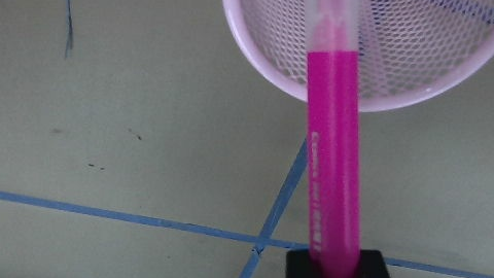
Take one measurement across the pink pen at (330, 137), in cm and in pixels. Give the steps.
Actual span: about 1.5 cm
Edges: (308, 137), (357, 137)
Apparent span = 357 - 308 = 49 px
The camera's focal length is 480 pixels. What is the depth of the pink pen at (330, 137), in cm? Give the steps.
Distance = focal length * actual span / apparent span = 480 * 1.5 / 49 = 14.7 cm
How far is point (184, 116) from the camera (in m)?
0.30
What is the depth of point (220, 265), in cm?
41.5
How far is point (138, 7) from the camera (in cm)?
24.6
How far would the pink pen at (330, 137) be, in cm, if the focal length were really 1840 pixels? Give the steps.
Distance = focal length * actual span / apparent span = 1840 * 1.5 / 49 = 56.3 cm
